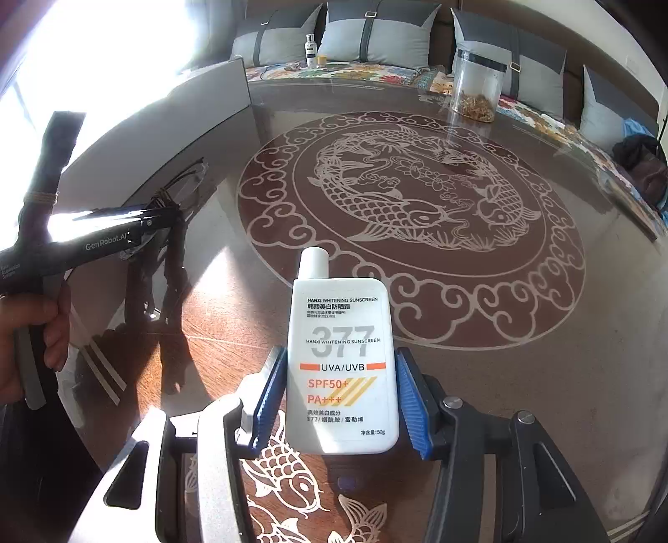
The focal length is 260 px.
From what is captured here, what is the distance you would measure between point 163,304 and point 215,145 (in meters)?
0.238

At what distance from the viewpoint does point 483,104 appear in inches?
11.37

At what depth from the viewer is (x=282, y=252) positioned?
172 millimetres

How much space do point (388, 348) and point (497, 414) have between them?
0.080m

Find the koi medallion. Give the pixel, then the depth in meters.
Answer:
(408, 208), 0.190 meters

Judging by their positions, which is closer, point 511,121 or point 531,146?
point 531,146

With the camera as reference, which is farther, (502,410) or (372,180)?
(372,180)

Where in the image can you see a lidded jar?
(476, 83)

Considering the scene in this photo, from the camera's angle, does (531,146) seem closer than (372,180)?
No

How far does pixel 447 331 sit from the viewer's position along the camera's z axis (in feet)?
0.452

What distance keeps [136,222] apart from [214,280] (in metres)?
0.082

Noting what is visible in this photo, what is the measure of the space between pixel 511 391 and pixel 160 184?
38.9 cm

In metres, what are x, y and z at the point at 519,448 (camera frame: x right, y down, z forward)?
(0.052, 0.047, 0.049)

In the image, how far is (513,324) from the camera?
13.6 centimetres

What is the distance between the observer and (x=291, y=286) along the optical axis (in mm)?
158

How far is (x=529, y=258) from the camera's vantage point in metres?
0.162

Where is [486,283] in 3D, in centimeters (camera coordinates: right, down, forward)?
(10.0, -0.2, 15.3)

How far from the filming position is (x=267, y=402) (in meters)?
0.082

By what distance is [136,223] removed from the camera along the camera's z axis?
14.6cm
